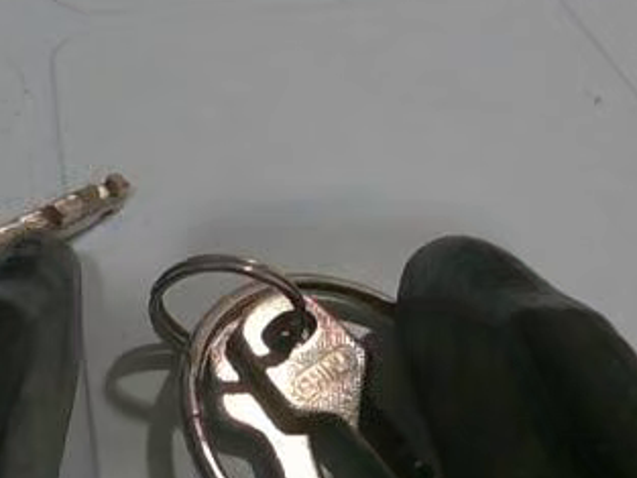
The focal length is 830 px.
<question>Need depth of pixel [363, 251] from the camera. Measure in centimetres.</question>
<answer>11.7 cm</answer>
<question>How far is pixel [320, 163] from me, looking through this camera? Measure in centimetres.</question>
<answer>12.9 cm</answer>
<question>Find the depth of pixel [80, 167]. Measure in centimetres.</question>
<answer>11.7 cm</answer>
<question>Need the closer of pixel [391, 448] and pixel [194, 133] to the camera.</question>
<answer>pixel [391, 448]</answer>
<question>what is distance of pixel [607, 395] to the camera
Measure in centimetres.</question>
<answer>7.0 cm</answer>
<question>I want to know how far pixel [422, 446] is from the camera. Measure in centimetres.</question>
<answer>10.7 cm</answer>
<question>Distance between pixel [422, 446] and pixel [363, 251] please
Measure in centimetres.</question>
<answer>2.7 cm</answer>
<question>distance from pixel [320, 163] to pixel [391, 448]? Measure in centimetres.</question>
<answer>4.6 cm</answer>
